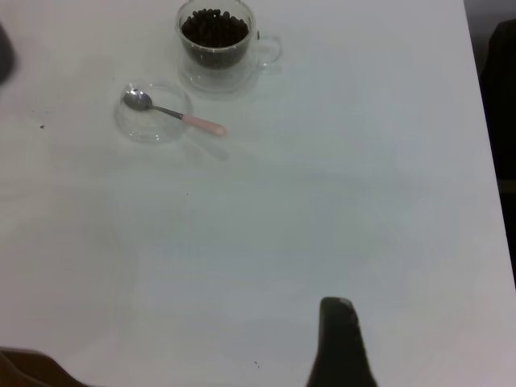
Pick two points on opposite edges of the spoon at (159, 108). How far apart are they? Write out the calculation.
True size ≈ 12.4 cm
Opposite edges: (125, 94), (221, 135)
Apparent size = √((221 - 125)² + (135 - 94)²) = 104 px
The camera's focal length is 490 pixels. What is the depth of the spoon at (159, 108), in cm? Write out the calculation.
Distance from the camera = focal length · true size / apparent size = 490 · 12.4 / 104 = 58.4 cm
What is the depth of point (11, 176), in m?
0.520
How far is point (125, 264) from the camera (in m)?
0.480
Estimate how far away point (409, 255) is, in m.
0.501
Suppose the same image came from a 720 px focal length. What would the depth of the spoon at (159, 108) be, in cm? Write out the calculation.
Distance from the camera = focal length · true size / apparent size = 720 · 12.4 / 104 = 85.8 cm
